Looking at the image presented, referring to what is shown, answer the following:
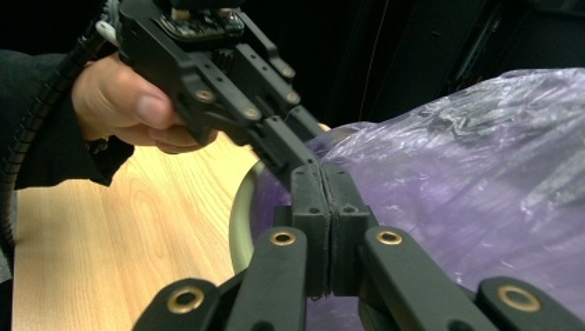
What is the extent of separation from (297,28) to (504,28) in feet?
4.099

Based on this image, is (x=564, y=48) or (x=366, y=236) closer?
(x=366, y=236)

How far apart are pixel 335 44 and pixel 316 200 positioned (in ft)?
5.127

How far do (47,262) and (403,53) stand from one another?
1.671 meters

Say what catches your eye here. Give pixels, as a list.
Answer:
- bag [483, 171]

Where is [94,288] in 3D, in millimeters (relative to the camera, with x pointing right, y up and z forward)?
(-195, -122, 294)

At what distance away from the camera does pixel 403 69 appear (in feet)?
5.294

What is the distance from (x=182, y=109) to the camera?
160mm

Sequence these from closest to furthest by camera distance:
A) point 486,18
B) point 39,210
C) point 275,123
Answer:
point 275,123 → point 39,210 → point 486,18

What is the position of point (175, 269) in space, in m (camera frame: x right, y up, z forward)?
(-0.129, -0.116, 0.333)

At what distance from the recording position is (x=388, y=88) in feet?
5.467

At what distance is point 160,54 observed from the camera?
0.487 ft

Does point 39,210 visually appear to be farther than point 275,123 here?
Yes

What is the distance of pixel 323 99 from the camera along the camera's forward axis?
1.676 meters

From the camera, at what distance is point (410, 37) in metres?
1.535

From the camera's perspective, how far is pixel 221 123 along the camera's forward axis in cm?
15.1

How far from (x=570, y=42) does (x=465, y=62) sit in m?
0.532

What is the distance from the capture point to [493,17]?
1735 millimetres
